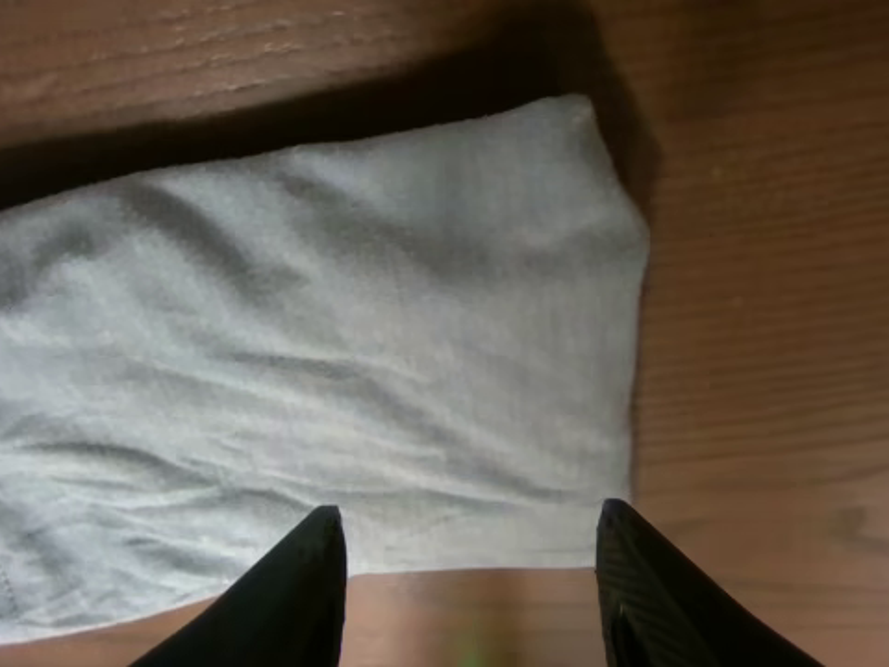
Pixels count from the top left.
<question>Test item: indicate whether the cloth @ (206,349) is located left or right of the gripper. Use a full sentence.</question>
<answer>Horizontally, the cloth @ (206,349) is offset from the gripper to the left.</answer>
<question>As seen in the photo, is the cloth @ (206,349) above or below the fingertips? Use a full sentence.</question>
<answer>The cloth @ (206,349) appears above the fingertips in the photo.</answer>
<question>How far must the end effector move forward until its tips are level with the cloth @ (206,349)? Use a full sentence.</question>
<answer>The approach-axis offset between the TCP and the cloth @ (206,349) is 2 in.</answer>
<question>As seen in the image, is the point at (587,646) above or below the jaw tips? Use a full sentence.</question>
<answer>In the image, the point at (587,646) is below the jaw tips.</answer>
